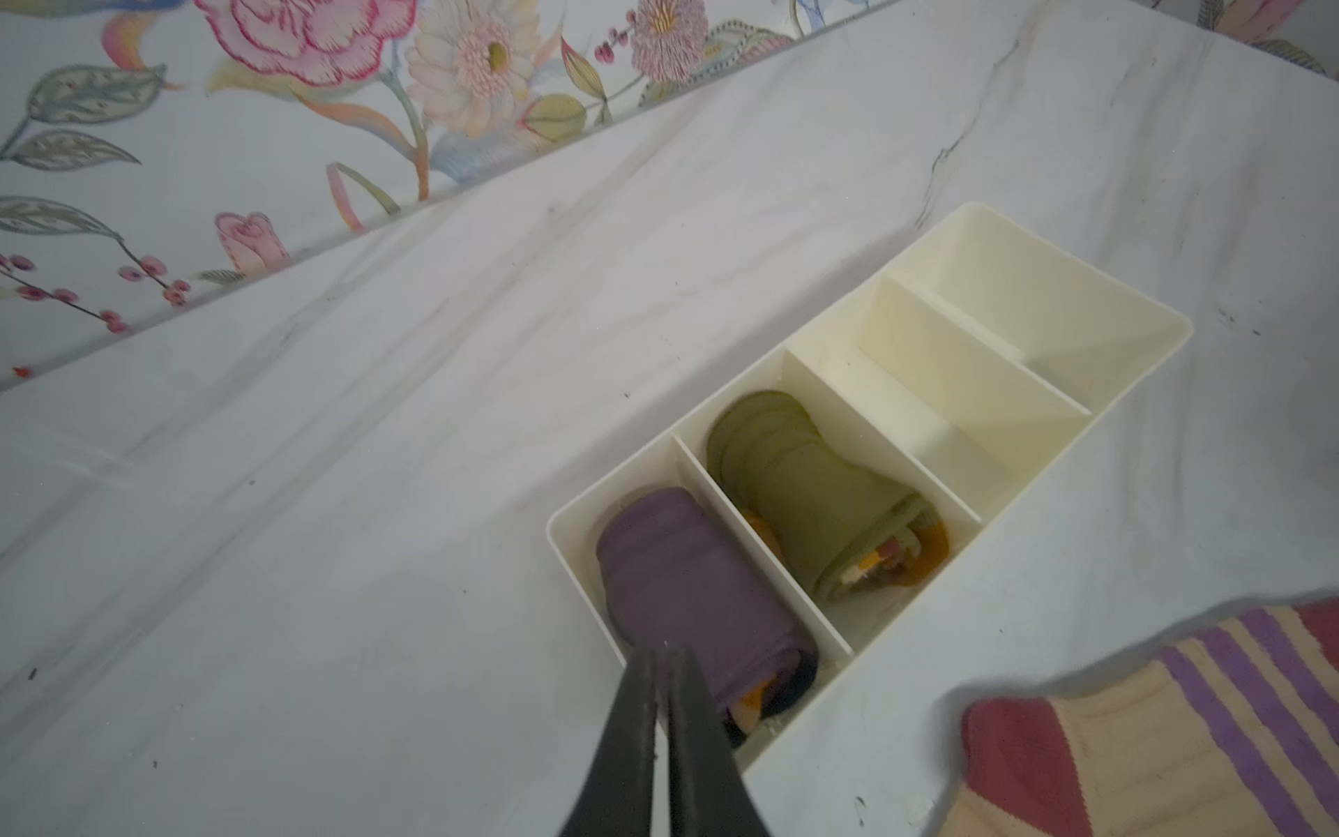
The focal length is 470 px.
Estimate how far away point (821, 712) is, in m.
0.220
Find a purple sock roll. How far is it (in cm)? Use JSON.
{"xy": [685, 591], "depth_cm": 19.9}
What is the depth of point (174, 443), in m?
0.349
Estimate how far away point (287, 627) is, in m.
0.272
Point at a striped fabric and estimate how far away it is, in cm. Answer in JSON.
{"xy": [1201, 748], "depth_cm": 19.3}
